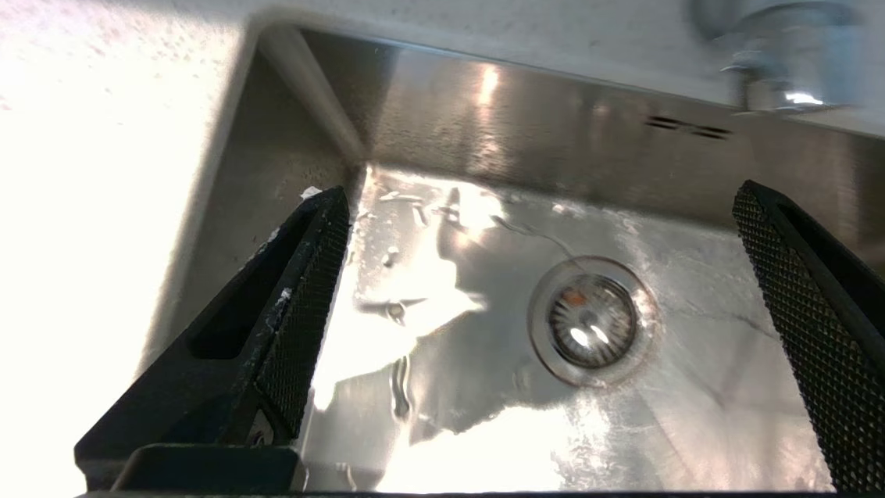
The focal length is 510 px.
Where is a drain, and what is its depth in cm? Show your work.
Position in the image: (591, 320)
Edges: (581, 384), (603, 258)
Size in the image = √((603 - 581)² + (384 - 258)²) = 128 px
Real size ≈ 12.2 cm
Distance from the camera = focal length · real size / size in the image = 510 · 12.2 / 128 = 48.6 cm
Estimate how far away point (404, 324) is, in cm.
47.4
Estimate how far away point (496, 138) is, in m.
0.403
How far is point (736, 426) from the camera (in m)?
0.475
